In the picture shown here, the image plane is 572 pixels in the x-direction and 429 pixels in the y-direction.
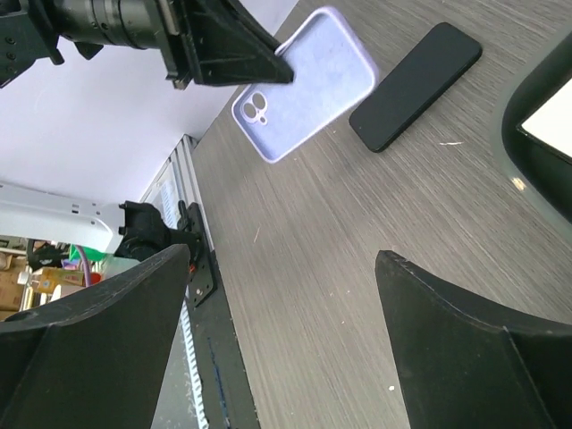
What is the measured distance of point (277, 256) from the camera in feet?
1.572

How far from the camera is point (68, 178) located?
793 mm

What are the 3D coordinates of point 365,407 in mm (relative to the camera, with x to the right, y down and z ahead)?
(76, 186, 335)

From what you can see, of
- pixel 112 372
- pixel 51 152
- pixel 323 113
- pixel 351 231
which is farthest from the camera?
pixel 51 152

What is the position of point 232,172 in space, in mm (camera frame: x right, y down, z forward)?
(-96, -74, 618)

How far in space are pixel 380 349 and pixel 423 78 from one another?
284 mm

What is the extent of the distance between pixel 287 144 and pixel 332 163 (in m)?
0.117

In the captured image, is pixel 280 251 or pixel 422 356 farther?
pixel 280 251

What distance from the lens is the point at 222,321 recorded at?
53.1cm

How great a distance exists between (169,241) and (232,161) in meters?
0.178

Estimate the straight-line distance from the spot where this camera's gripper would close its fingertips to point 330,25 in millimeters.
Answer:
201

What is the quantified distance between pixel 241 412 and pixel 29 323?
0.453 metres

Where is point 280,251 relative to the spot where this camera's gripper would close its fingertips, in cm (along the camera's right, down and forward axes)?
(-0.7, 3.3, 32.8)

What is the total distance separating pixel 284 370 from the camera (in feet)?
1.377

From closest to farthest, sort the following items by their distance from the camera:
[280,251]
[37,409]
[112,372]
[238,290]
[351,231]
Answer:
[37,409]
[112,372]
[351,231]
[280,251]
[238,290]

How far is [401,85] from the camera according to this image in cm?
38.9

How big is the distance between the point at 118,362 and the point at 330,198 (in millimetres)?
364

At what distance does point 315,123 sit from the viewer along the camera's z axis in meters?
0.318

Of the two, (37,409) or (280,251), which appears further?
(280,251)

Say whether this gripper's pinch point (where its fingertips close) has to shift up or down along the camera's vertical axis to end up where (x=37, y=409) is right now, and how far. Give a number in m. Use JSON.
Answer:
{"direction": "down", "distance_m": 0.019}

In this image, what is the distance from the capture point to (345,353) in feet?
1.199

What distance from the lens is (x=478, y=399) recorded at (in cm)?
7.1

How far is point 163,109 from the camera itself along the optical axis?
0.750 m

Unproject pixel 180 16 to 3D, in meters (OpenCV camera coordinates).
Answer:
(-0.081, -0.150, 0.263)

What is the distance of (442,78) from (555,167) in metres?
0.161

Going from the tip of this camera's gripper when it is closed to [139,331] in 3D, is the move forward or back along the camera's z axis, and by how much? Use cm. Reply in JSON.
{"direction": "back", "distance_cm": 4.8}

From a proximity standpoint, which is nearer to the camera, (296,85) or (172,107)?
(296,85)
